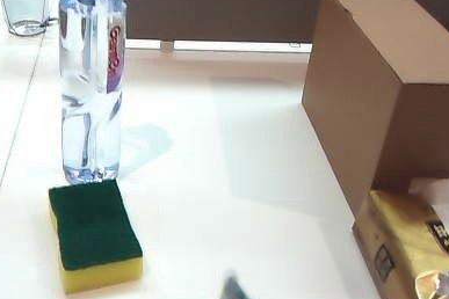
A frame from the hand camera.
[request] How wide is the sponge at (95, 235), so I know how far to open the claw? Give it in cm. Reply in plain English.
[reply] I'd estimate 6.6 centimetres.
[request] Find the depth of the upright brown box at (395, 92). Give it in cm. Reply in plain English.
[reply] Looks like 46.0 centimetres.
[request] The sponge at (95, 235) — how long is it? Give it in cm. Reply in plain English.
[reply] Probably 10.2 centimetres.
